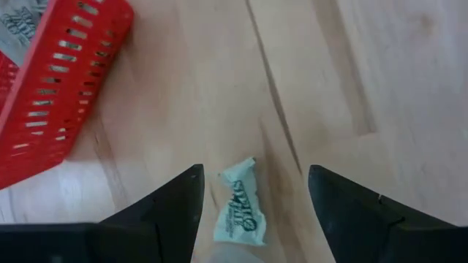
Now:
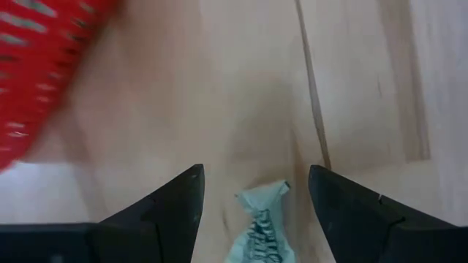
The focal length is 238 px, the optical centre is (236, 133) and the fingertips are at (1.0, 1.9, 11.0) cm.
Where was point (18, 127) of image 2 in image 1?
[64, 131]
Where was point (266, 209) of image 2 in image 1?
[239, 180]
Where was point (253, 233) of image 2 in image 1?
[232, 202]
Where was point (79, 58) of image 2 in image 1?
[102, 78]
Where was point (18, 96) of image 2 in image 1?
[64, 108]
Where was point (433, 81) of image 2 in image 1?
[369, 67]
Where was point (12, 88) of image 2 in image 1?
[60, 103]
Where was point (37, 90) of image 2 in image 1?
[76, 104]
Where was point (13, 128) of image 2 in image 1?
[60, 131]
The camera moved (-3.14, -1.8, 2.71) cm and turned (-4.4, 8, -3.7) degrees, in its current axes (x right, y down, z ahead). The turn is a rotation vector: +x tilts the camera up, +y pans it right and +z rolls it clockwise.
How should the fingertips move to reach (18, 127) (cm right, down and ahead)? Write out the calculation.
Same point in image 1: (64, 131)
Lens distortion: small
With the camera's turn undone = (64, 131) rotated by (4.4, -8, 3.7) degrees = (7, 98)
Shift in y = 98 - 127 = -29 px
Pixels from centre = 98 - 133 = -35 px
Depth = (focal length * move down - pixels from centre * move ahead) / shift = (238 * (-1.8) - (-35) * 2.71) / (-29) = (-428.4 - (-94.85)) / (-29) = -333.55 / (-29) = 11.5 cm
Right of the camera: about -10.7 cm
Down from the camera: about -0.3 cm
From the fingertips = (right, down, depth) - fingertips = (-10.7, -0.3, 11.5) - (1.0, 1.9, 11.0) = (-11.7, -2.2, 0.5) cm
Would closing now pinch that exact spot? no
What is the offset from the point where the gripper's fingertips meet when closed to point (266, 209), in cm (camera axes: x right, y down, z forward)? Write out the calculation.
Same point in image 1: (239, 180)
Lens distortion: small
With the camera's turn undone = (239, 180) rotated by (4.4, -8, 3.7) degrees = (203, 161)
Shift in x = 203 - 266 = -63 px
Pixels from centre = 203 - 236 = -33 px
Depth = (focal length * move right - pixels from centre * move ahead) / shift = (238 * (-3.14) - (-33) * 2.71) / (-63) = (-747.32 - (-89.43)) / (-63) = -657.89 / (-63) = 10.4 cm
Right of the camera = (x - centre x) * depth / focal length = (266 - 236) * 10.4 / 238 = 1.3 cm
Down from the camera = (y - centre y) * depth / focal length = (209 - 133) * 10.4 / 238 = 3.3 cm
From the fingertips = (right, down, depth) - fingertips = (1.3, 3.3, 10.4) - (1.0, 1.9, 11.0) = (0.3, 1.4, -0.6) cm
Would closing now pinch that exact spot? maybe
